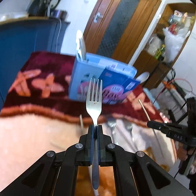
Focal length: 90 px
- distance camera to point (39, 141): 5 inches.
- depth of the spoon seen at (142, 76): 11 inches.
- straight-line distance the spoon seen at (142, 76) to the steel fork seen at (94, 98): 9 inches.
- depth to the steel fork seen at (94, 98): 5 inches.
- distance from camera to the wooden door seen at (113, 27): 42 inches.
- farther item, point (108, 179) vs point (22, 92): Point (22, 92).
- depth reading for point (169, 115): 20 inches.
